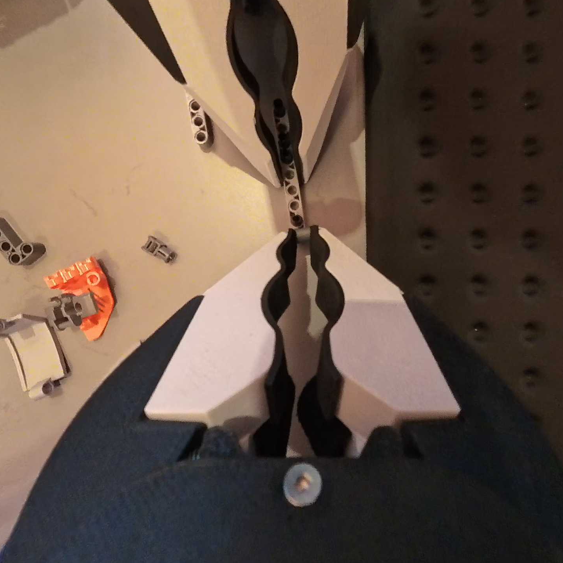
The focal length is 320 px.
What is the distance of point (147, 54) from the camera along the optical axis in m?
0.170

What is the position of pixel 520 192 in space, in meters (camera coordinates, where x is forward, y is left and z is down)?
(0.136, -0.112, -0.042)

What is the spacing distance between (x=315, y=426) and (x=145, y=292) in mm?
117

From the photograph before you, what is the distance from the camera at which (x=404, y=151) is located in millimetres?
141

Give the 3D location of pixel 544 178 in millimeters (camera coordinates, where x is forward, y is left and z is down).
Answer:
(135, -123, -48)

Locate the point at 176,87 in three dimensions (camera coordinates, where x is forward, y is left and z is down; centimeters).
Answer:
(16.9, 5.5, -10.5)

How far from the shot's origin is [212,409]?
6.7cm

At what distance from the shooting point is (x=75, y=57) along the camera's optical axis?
0.173m

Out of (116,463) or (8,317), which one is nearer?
(116,463)

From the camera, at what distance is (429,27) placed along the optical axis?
0.135 meters

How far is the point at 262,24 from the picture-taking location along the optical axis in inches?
6.37

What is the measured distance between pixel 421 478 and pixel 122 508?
46 mm

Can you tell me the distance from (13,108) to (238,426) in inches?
8.42

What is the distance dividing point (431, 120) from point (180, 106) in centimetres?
13.0

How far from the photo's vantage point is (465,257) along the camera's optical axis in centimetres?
14.1

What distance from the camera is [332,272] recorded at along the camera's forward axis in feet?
0.335

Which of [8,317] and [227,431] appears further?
[8,317]

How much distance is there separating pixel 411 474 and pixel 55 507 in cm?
5.7

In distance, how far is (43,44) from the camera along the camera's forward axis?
17.5 cm

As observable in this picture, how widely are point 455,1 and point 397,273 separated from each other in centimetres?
12.9
